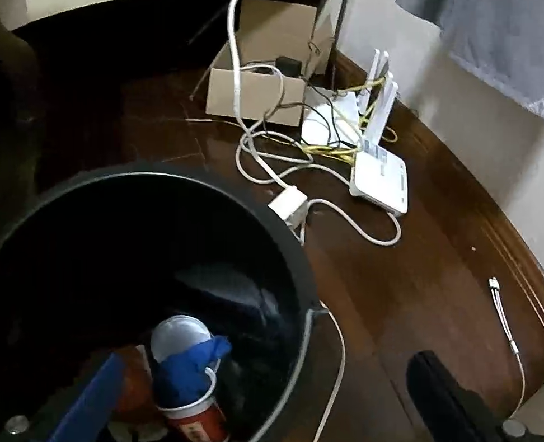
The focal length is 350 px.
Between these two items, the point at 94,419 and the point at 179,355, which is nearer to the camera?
the point at 94,419

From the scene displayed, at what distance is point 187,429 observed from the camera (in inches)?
10.86

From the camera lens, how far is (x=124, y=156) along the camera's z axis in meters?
0.61

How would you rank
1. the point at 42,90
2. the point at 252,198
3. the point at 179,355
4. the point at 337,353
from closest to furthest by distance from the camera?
the point at 252,198
the point at 179,355
the point at 337,353
the point at 42,90

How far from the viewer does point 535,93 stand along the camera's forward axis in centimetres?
27.0

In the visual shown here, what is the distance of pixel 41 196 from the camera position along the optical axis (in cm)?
22.7

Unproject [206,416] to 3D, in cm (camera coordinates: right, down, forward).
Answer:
(-6.1, 18.2, 28.2)

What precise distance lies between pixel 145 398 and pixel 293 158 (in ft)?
1.62

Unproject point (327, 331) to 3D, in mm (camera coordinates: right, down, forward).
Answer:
(74, 145, 436)

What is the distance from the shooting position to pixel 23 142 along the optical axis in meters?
0.50

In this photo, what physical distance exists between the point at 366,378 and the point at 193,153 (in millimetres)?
489

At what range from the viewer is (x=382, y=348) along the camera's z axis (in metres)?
0.43

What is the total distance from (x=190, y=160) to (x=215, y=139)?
81 mm

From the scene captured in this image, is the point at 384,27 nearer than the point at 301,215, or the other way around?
the point at 301,215

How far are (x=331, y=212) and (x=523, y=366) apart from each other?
425 millimetres

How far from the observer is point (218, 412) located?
295 millimetres

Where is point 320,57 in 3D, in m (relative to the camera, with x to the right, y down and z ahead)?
(0.096, -0.325, 0.626)

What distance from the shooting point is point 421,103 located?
66.3 centimetres

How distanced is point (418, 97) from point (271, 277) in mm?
611

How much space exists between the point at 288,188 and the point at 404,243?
0.22 meters

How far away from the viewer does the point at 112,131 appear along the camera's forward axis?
2.172 ft

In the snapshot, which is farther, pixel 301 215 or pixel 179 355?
pixel 301 215

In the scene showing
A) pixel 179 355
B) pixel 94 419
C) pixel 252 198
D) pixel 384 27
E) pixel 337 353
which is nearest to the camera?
pixel 94 419
